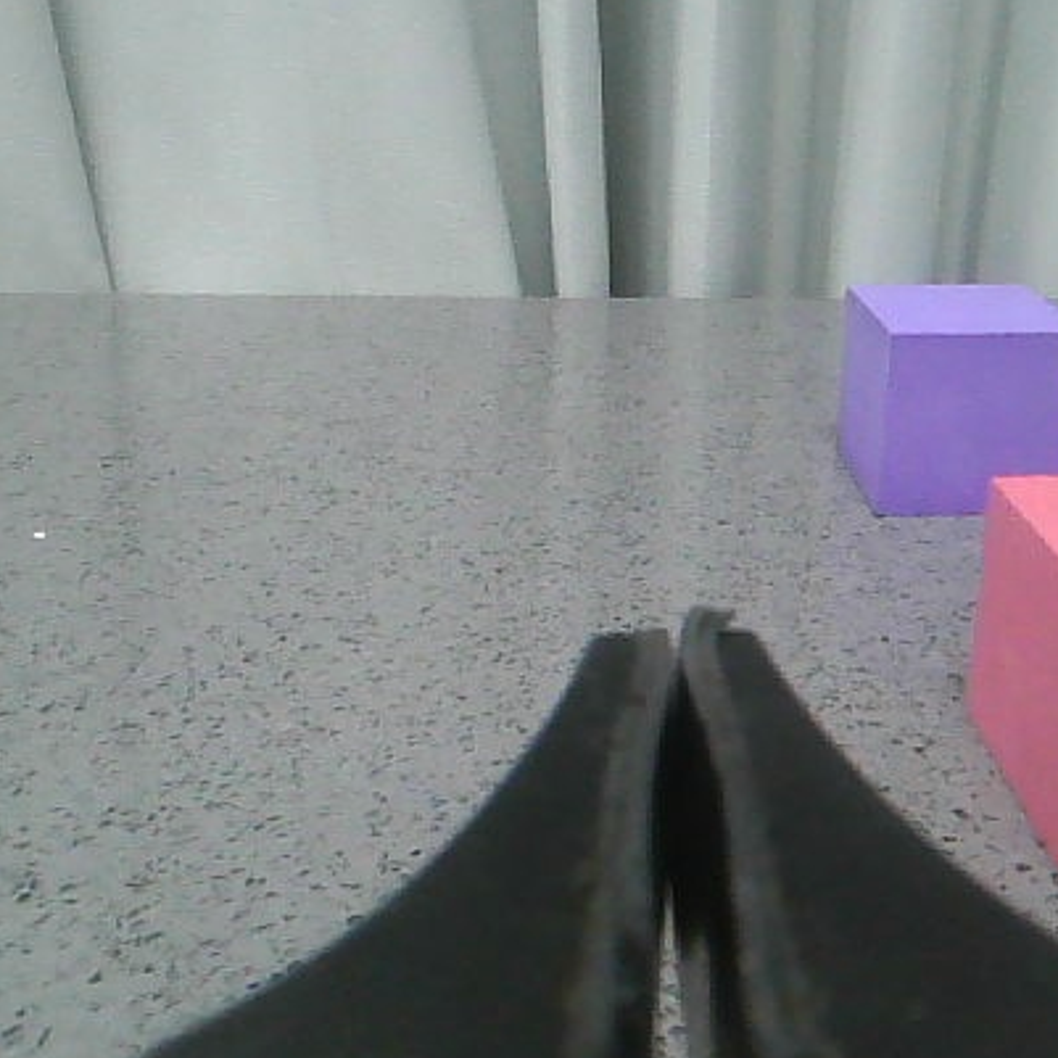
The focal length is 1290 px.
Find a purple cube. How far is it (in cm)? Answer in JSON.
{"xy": [964, 375], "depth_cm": 39.0}
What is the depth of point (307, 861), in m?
0.248
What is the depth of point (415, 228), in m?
0.640
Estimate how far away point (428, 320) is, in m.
0.604
